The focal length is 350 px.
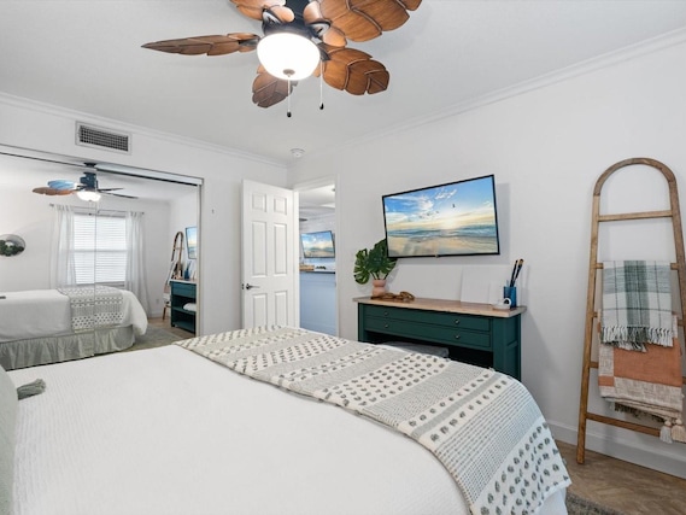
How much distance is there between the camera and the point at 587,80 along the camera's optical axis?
2.27 metres

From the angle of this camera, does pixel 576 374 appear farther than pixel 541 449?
Yes

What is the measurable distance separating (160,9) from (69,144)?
1.76 metres

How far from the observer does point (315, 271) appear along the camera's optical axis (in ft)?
18.4

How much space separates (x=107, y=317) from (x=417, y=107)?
373 centimetres

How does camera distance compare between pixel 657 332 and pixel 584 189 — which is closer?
pixel 657 332

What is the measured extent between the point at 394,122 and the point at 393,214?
0.82m

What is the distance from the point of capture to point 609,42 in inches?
80.4

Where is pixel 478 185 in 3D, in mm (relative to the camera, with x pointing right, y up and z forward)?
(1004, 539, 2622)

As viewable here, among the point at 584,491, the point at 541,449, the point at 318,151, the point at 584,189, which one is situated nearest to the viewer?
the point at 541,449

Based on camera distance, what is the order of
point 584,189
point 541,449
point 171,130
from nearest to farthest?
point 541,449 < point 584,189 < point 171,130

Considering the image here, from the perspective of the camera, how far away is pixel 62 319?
11.4 ft

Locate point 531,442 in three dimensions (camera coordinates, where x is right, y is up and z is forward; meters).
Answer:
(0.61, -0.60, 1.15)

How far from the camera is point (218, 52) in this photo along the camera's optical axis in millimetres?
1604

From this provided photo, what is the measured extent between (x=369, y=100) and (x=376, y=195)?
942 mm

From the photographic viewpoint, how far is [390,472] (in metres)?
0.79

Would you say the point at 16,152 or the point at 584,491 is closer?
the point at 584,491

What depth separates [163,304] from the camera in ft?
13.3

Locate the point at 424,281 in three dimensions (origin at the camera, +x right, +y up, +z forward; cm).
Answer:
(72, -21, 309)

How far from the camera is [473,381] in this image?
1305 millimetres

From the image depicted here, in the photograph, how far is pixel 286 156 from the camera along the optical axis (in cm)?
411

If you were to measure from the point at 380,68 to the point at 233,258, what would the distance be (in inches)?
108

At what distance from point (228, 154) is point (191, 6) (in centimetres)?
221
